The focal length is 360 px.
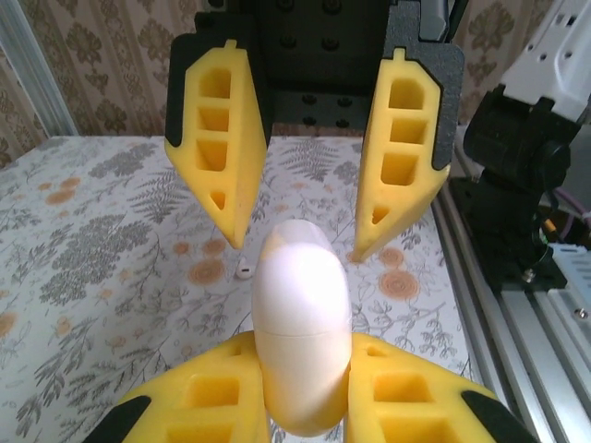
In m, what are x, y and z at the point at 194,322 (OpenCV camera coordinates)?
(-0.098, 0.095, 0.338)

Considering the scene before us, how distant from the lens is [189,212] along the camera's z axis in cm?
48.1

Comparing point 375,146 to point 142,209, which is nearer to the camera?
point 375,146

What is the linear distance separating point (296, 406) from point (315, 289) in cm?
2.3

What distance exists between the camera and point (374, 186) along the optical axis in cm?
11.1

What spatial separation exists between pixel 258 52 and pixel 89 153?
2.087 feet

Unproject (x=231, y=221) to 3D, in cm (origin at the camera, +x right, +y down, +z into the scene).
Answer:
(-2.2, 0.0, 11.5)

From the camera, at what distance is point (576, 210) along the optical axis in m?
0.423

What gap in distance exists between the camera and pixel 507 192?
36.7 centimetres

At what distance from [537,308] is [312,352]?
1.136 ft

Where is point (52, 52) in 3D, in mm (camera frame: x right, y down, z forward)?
(-464, -320, 670)

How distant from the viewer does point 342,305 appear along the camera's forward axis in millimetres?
72

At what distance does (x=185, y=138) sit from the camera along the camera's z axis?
4.58 inches

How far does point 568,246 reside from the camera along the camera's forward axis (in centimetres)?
39.0

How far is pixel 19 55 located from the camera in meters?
0.654

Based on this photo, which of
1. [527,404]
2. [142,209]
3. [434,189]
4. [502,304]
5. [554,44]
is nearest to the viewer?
[434,189]

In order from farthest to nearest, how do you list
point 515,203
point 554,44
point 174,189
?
point 174,189 → point 515,203 → point 554,44

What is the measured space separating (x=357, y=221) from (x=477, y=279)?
29.9 cm

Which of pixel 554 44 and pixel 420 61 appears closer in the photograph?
pixel 420 61

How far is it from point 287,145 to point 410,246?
31.2 cm

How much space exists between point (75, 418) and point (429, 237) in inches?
14.80

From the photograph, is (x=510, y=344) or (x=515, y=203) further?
(x=515, y=203)

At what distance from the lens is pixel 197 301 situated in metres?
0.359
